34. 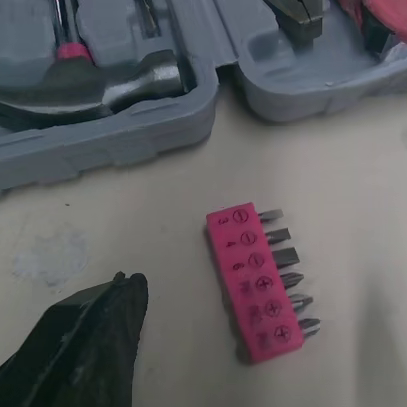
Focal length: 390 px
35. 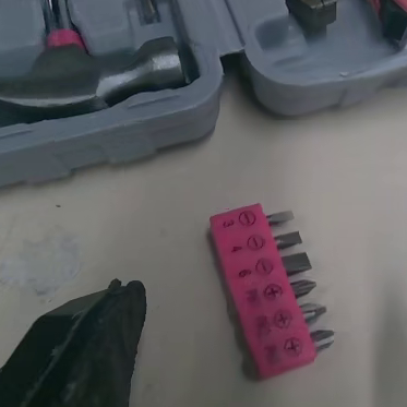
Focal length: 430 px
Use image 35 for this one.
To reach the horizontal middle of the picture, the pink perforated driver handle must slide left.
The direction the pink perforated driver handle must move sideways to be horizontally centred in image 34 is left.
